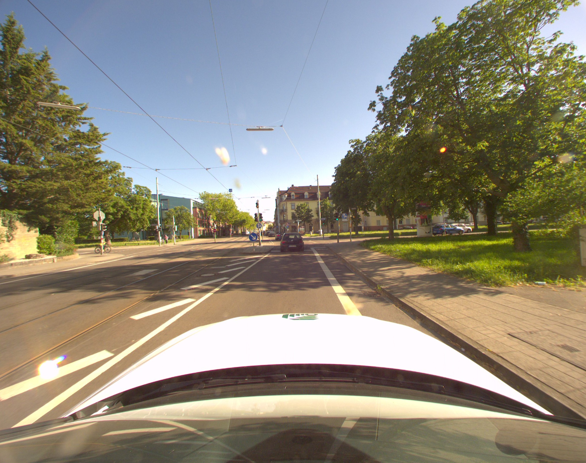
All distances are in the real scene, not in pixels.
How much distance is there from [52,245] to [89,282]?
15396mm

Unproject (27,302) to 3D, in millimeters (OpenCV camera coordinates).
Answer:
(-6448, 1710, 5242)

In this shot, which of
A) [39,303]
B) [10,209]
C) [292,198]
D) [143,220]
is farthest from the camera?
[292,198]

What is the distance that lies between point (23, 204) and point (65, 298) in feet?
58.8

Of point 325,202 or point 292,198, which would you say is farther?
point 292,198

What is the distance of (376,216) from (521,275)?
2930 inches

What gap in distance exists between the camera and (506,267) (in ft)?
20.5

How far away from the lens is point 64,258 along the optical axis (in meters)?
15.4

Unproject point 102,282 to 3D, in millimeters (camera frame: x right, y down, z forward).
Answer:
(-6327, 1698, 7149)

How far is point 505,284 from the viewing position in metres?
5.10

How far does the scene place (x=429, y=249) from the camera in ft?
36.6

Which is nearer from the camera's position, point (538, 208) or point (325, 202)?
point (538, 208)

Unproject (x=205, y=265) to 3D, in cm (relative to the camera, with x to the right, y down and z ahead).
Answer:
(-424, 163, 1014)

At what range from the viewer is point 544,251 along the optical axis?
8.35 meters

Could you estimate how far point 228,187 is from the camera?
21197mm

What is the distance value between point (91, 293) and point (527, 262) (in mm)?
12568

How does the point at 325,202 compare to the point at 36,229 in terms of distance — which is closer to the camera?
the point at 36,229

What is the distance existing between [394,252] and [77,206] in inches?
993

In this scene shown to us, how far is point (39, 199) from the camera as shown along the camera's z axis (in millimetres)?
16029

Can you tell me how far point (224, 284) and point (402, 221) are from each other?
3204 inches

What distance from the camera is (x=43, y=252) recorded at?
1648cm

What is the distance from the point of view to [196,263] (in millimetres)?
11115

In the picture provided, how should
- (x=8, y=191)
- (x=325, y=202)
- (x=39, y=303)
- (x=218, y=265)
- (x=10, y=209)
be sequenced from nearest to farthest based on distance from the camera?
(x=39, y=303) → (x=218, y=265) → (x=10, y=209) → (x=8, y=191) → (x=325, y=202)
